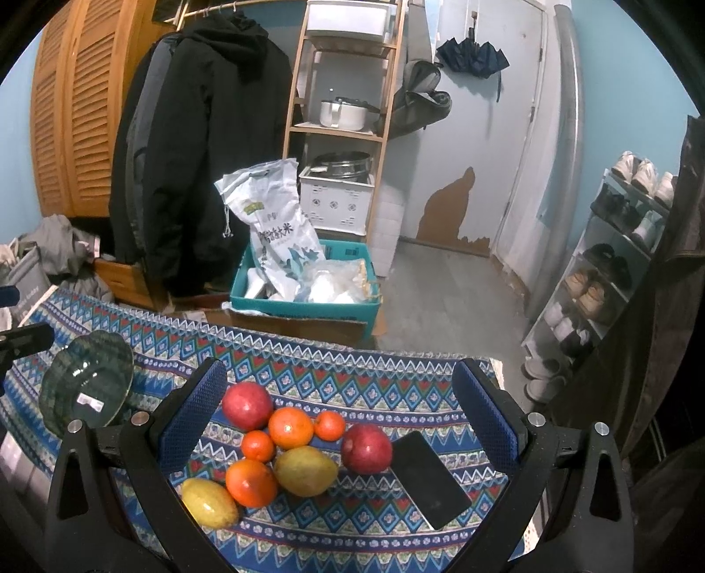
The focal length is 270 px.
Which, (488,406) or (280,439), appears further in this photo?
(280,439)

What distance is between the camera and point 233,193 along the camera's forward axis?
567 mm

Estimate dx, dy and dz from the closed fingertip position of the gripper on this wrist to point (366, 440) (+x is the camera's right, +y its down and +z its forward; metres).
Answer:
(0.031, 0.159, 0.174)

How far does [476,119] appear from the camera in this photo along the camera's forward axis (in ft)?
4.037

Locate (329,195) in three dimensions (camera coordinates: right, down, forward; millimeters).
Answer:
(-35, -265, 775)

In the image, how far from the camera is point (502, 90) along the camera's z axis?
108.5 centimetres

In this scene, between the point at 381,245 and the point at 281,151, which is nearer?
the point at 281,151

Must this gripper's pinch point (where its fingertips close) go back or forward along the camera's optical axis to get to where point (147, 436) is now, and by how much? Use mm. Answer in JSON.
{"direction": "back", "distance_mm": 72}

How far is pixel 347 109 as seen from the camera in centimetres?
68.9

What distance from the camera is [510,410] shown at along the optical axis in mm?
70

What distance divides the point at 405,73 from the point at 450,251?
1306 mm

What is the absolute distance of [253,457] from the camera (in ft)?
0.939

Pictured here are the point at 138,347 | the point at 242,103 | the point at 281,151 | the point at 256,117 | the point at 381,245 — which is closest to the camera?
the point at 138,347

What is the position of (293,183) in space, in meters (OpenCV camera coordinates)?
(-0.126, -0.272, 0.682)

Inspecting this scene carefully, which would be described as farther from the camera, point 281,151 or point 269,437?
point 281,151

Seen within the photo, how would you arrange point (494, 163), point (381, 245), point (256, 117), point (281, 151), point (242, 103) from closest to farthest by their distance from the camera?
point (242, 103) → point (256, 117) → point (281, 151) → point (381, 245) → point (494, 163)

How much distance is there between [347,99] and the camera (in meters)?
0.704

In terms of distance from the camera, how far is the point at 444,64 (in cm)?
104.9

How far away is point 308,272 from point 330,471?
46.5cm

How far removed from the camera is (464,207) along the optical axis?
1.579m

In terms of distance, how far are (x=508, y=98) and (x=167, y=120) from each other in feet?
5.646

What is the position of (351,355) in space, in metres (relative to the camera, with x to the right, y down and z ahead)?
(0.018, 0.120, 0.457)

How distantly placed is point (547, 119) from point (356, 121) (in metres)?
1.323

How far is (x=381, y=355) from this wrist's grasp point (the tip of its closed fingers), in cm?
35.0

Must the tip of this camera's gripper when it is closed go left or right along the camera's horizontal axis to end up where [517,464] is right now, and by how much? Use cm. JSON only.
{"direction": "right", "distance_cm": 5.0}

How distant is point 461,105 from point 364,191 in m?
1.066

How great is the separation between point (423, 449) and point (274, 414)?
226 millimetres
